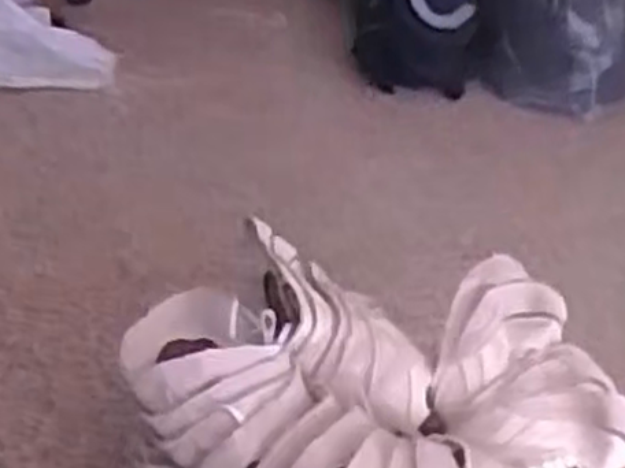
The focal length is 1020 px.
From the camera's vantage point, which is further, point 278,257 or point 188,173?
point 188,173

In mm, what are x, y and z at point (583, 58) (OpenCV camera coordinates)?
(380, -249, 1572)

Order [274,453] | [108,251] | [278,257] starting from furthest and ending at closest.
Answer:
[108,251]
[278,257]
[274,453]

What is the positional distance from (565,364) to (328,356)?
21.8 centimetres

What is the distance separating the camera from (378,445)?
2.857ft

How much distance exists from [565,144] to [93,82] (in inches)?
28.78

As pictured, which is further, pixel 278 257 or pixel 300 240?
pixel 300 240

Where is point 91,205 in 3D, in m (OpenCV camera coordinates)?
(-0.323, -0.042, 1.475)

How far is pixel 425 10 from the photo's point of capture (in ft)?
5.225

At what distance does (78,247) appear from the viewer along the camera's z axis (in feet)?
4.641

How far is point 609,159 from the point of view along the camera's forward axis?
159.9 cm

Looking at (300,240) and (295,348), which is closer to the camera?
(295,348)

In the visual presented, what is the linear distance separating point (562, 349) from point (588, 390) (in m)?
0.074

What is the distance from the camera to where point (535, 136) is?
1629mm

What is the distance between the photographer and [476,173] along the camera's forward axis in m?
1.576

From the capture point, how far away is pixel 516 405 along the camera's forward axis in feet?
3.073

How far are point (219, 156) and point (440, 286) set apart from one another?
0.376 meters

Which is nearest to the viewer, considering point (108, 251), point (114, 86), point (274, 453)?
point (274, 453)

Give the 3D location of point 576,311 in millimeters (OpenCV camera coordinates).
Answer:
(327, 100, 1354)

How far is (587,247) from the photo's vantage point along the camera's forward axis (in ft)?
4.749

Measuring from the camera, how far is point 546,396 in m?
0.944

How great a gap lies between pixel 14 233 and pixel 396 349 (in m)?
0.669

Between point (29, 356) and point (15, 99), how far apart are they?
0.555m
